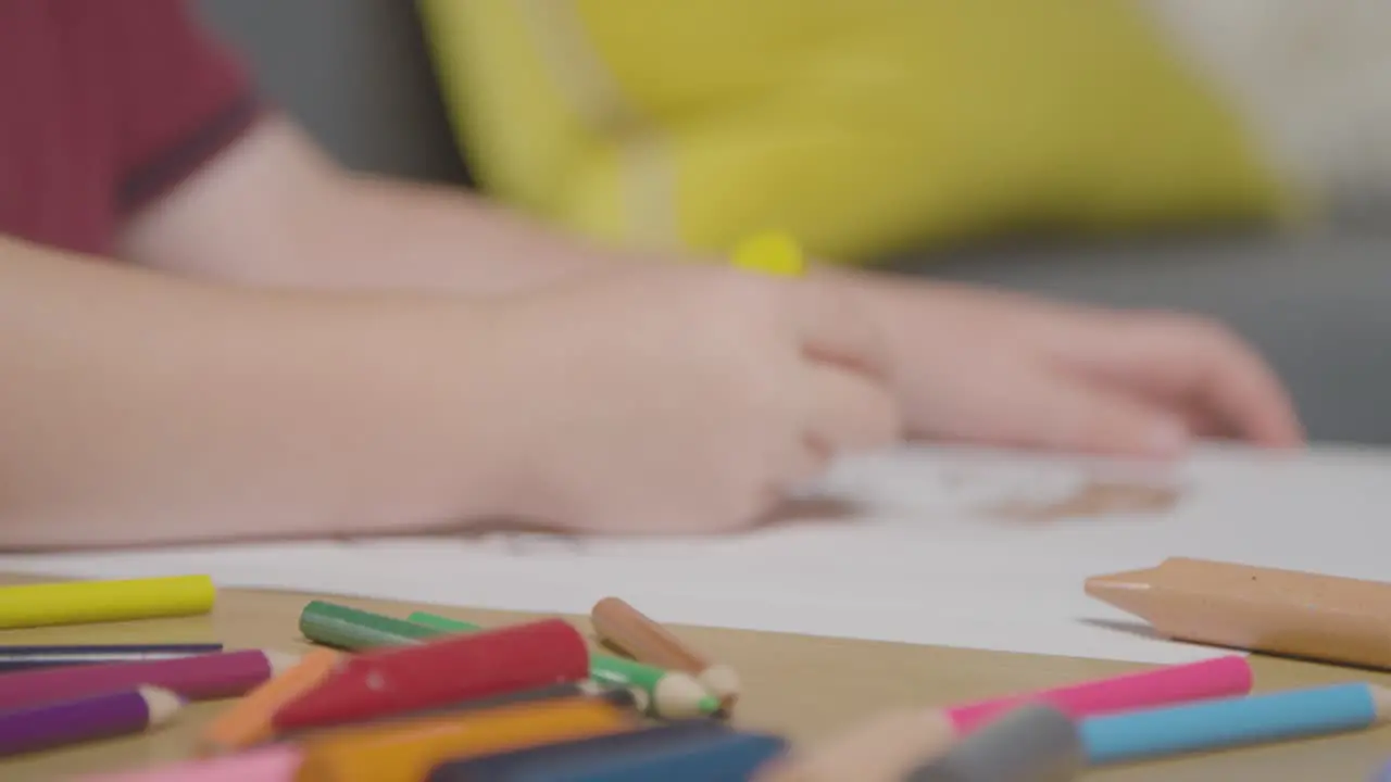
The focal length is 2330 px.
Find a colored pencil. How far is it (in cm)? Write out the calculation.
Position in the image: (487, 704)
Edges: (276, 735), (631, 691)
Size in pixels = sqrt((631 - 276)^2 + (735 - 691)^2) = 358 px
Real size ≈ 5.3 cm
Distance = focal length * real size / size in pixels = 2330 * 5.3 / 358 = 34.5 cm
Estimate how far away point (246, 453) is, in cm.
48.7
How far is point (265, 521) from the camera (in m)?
0.492
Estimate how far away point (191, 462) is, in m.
0.482
